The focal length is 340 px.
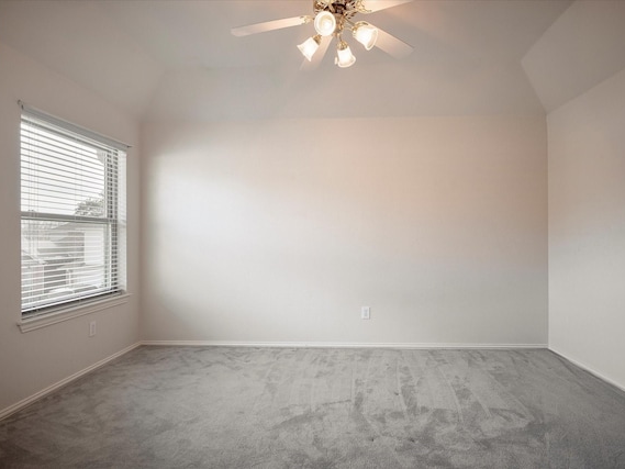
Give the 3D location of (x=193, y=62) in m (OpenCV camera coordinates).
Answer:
(-1.07, -1.56, 3.08)

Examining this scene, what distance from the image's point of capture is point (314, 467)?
1680mm

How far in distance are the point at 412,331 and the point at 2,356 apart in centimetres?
326

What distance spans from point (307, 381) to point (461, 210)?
224 cm

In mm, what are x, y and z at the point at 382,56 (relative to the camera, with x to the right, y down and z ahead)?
(623, -1565, 2937)

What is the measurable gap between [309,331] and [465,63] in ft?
9.68

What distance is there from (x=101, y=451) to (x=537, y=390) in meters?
2.86

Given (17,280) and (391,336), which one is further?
(391,336)

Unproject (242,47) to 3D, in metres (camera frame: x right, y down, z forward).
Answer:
(-0.58, -1.56, 2.84)

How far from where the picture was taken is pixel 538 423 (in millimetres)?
2012

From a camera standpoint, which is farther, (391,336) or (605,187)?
(391,336)

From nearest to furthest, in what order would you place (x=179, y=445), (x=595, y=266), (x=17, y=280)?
(x=179, y=445)
(x=17, y=280)
(x=595, y=266)

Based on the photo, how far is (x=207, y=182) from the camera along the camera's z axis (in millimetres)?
3585

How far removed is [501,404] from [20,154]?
3676 mm

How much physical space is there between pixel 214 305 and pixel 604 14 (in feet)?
13.0

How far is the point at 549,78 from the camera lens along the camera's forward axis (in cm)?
289

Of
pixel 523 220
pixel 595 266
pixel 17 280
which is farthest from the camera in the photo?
pixel 523 220

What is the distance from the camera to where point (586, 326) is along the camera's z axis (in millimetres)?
2828

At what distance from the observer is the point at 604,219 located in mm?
2637

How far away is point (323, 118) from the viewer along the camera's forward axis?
11.5ft

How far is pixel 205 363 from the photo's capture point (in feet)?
10.1

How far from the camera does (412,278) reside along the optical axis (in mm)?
3439

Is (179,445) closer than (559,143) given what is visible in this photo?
Yes
